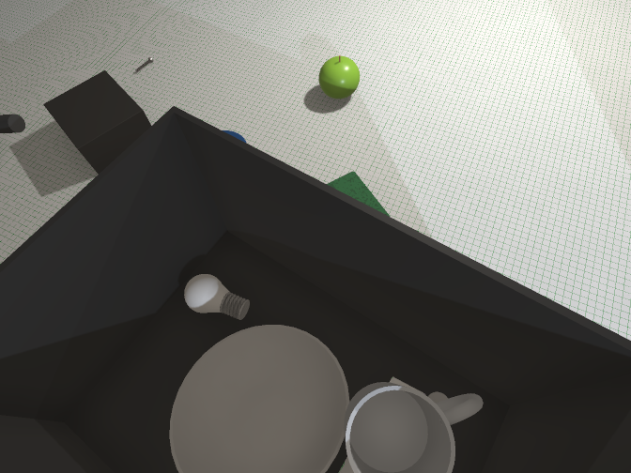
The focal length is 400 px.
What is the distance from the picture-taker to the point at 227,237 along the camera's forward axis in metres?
0.534

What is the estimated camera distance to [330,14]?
0.764 meters

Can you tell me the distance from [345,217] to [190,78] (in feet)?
1.711

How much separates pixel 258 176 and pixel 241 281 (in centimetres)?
19.4

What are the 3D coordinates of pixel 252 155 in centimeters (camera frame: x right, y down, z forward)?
(-5.2, -6.7, 32.6)

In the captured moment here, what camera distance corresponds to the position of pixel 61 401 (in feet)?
1.338

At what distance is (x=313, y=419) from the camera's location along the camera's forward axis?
0.404 metres

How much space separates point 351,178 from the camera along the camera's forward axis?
0.534 meters

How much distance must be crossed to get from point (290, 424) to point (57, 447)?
222mm

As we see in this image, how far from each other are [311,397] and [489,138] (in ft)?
1.476

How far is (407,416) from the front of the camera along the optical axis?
0.354 metres

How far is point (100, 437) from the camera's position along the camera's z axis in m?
0.421

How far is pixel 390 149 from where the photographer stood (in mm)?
601

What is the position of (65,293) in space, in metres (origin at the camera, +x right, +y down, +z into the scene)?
(-0.220, 0.050, 0.341)

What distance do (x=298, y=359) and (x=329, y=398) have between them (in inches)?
2.20

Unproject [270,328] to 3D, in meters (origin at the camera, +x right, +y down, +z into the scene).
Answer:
(-0.050, 0.102, 0.444)

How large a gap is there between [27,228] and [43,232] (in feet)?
1.099

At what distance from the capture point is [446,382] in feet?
1.445
